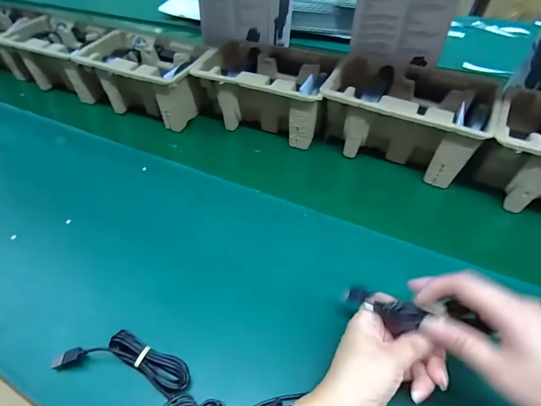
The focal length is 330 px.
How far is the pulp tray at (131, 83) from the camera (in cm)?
63.8
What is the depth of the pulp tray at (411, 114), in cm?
50.9
